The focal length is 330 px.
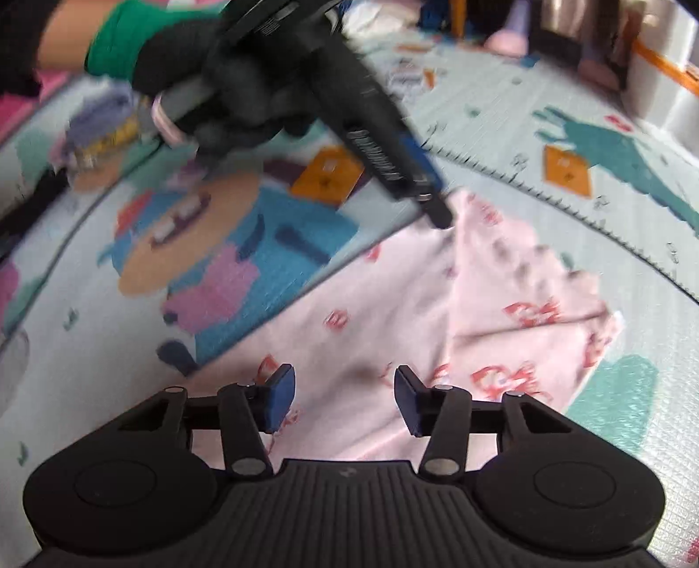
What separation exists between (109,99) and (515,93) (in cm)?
64.3

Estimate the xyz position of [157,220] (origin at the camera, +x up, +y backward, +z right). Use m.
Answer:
(0.068, -0.298, -0.201)

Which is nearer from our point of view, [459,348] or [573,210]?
[459,348]

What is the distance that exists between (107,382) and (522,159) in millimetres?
442

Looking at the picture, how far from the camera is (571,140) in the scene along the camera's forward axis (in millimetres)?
326

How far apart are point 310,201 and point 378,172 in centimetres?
12.7

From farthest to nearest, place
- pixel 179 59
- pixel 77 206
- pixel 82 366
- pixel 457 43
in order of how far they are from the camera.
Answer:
1. pixel 457 43
2. pixel 77 206
3. pixel 82 366
4. pixel 179 59

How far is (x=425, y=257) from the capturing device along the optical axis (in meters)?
0.233

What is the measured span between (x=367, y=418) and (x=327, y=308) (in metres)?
0.077

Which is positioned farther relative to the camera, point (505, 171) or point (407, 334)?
point (505, 171)

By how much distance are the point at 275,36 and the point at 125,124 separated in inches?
17.36

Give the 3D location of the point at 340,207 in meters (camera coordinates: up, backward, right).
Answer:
(0.064, -0.273, -0.008)

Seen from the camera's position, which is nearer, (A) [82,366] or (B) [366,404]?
(B) [366,404]

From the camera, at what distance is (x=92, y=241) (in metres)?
0.299

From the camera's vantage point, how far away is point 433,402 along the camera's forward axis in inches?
3.66

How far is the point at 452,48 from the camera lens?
55.0cm

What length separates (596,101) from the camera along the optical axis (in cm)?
41.7

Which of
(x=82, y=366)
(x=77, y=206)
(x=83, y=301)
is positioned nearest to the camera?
(x=82, y=366)

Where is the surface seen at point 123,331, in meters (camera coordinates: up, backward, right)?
(-0.038, -0.223, -0.187)

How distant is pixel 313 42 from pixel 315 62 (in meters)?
0.011

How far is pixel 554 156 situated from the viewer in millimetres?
303

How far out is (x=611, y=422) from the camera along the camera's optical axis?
15.0cm

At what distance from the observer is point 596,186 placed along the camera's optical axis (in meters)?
0.274
